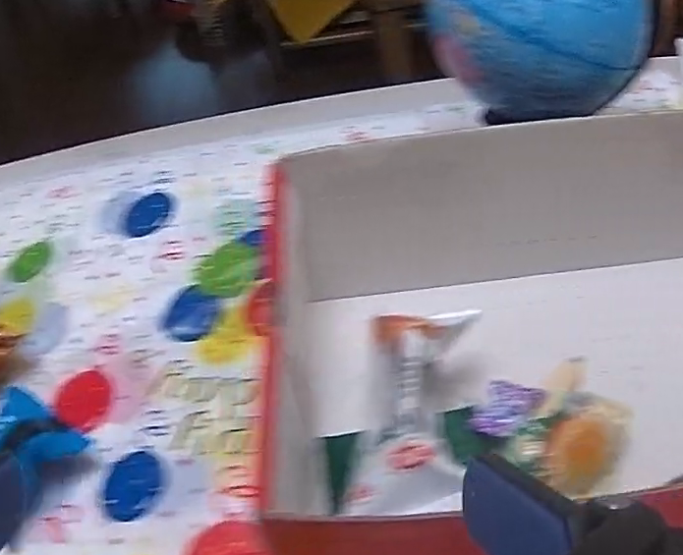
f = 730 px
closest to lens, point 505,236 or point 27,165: point 505,236
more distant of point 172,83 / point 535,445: point 172,83
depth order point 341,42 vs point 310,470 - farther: point 341,42
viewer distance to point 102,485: 15 inches
